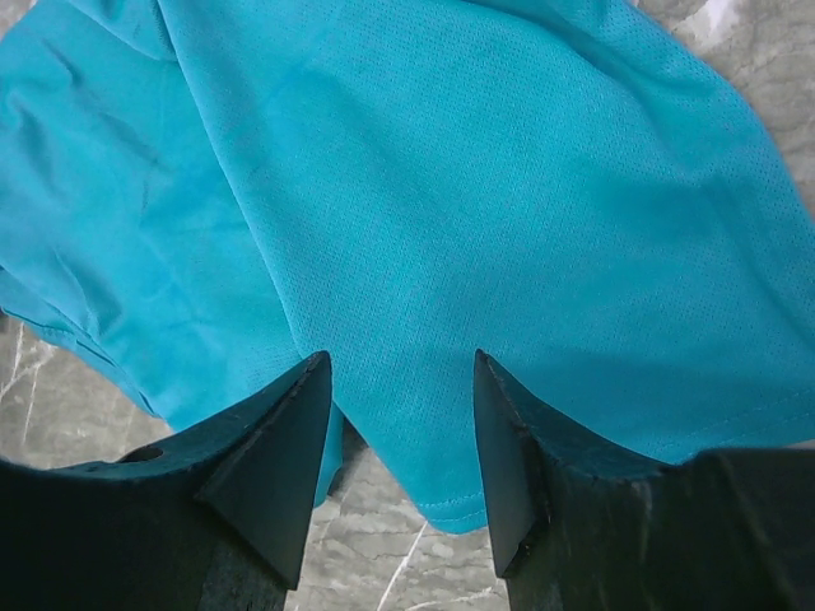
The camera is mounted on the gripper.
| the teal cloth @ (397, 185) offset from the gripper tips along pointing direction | 85 mm. |
